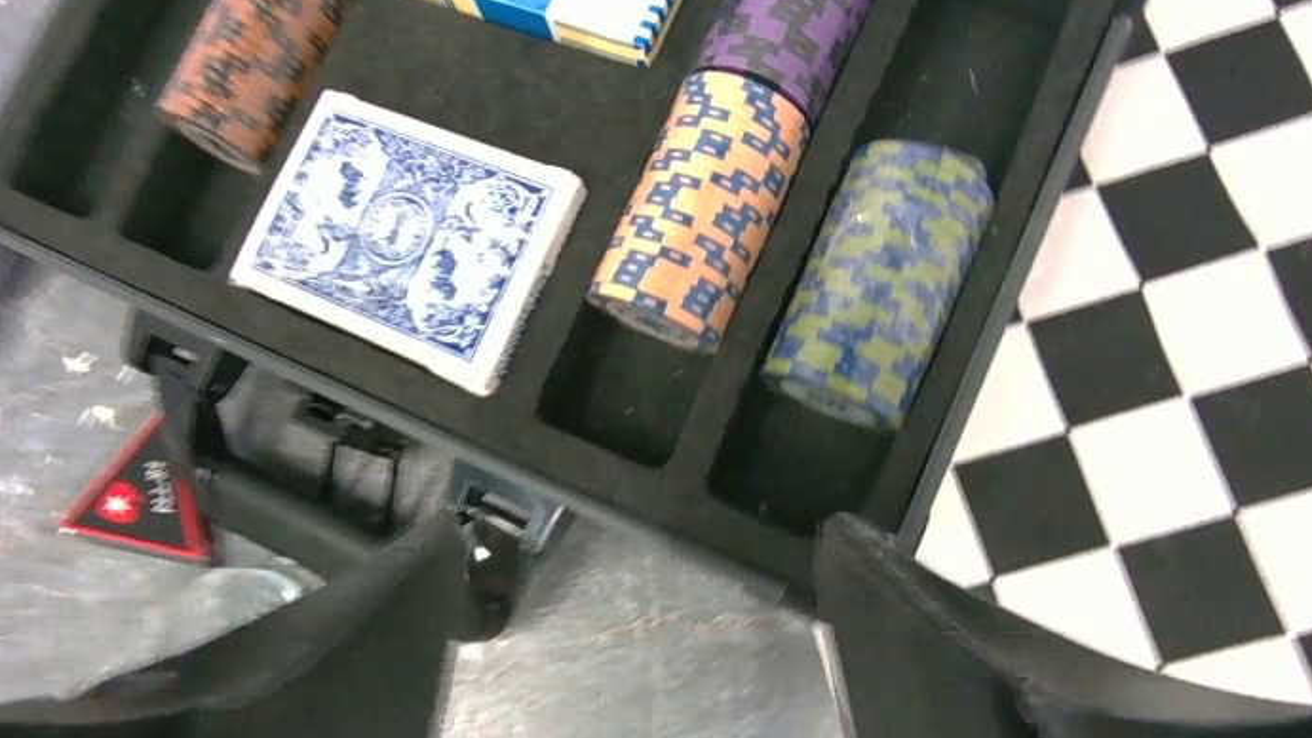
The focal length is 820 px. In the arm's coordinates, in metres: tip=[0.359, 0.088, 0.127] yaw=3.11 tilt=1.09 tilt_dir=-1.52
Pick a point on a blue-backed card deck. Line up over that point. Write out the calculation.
Blue-backed card deck: at (413, 223)
Where the gripper would land: (682, 549)
Offset right in the image ≈ -0.077 m
Offset up in the image ≈ 0.093 m
Image right, in the arm's axes = (cos(yaw), sin(yaw)) = (cos(3.11), sin(3.11)) = (-1.000, 0.032)
Image up, in the arm's axes = (-sin(yaw), cos(yaw)) = (-0.032, -1.000)
Move = offset right × image right + offset up × image up = -0.077 × (-1.000, 0.032) + 0.093 × (-0.032, -1.000) = (0.074, -0.095) m
Target = tip + move = (0.359, 0.088) + (0.074, -0.095) = (0.433, -0.007) m
Length of the move = √(0.074² + (-0.095)²) = 0.120 m
Already lined up (within 0.02 m)? 0.120 ≥ 0.02, so no
